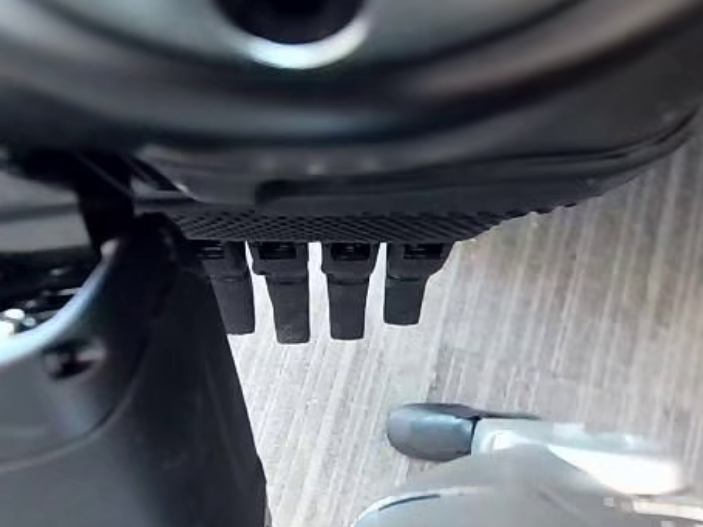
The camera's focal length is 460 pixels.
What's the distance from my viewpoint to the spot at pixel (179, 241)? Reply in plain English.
The spot at pixel (179, 241) appears at a camera distance of 73 mm.
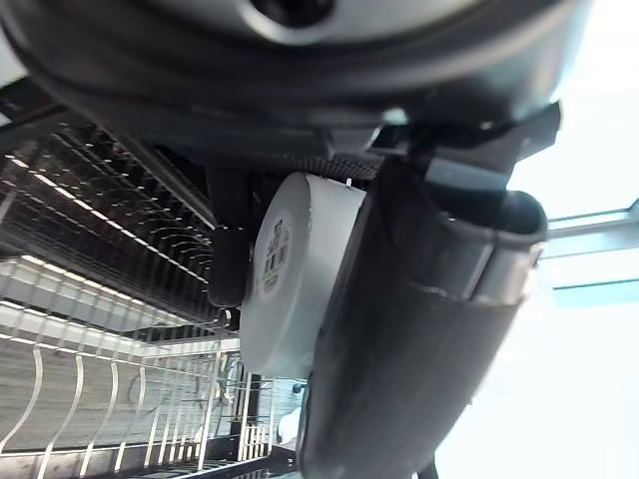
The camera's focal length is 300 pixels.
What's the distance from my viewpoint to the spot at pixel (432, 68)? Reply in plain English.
The spot at pixel (432, 68) appears at a camera distance of 43 mm.
